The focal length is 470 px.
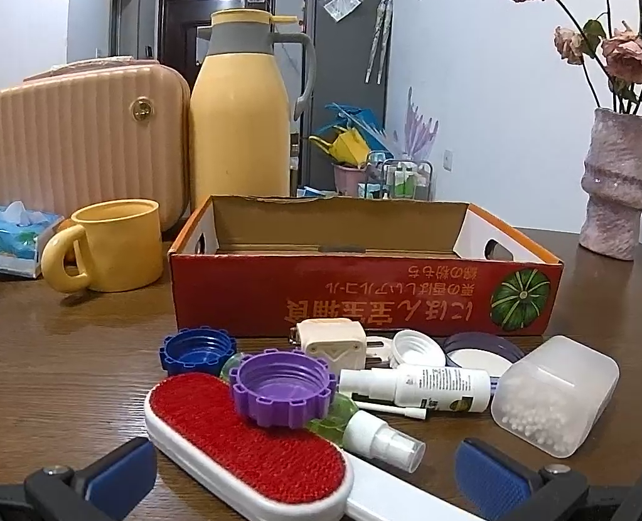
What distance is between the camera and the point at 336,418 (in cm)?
23.8

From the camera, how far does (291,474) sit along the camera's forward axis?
0.638 feet

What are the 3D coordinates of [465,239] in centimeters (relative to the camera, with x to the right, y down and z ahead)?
(18.2, -2.9, 57.2)

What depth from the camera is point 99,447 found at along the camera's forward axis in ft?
0.772

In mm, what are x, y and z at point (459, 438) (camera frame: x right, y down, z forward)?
(85, 106, 262)

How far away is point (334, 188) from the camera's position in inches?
125.01

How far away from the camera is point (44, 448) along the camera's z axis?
228 millimetres

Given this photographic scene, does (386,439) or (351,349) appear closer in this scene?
(386,439)

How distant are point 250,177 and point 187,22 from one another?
14.928 ft

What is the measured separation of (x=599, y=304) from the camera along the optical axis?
480mm

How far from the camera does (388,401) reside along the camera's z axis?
289 millimetres

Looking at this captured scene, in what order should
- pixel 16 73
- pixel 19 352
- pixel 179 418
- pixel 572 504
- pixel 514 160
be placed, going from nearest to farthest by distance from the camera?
pixel 572 504
pixel 179 418
pixel 19 352
pixel 514 160
pixel 16 73

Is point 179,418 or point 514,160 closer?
point 179,418

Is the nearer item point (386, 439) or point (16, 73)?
point (386, 439)

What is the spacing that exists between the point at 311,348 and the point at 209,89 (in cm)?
41.6

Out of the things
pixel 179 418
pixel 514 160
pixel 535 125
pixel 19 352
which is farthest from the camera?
pixel 514 160

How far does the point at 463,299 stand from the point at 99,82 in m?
0.498

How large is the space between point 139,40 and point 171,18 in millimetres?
650

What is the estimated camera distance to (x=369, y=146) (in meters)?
2.731

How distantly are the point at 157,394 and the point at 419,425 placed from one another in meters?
0.159

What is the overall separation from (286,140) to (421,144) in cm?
187.5

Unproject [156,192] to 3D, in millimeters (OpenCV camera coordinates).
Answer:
(-212, -93, 583)

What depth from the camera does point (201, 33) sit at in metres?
0.573
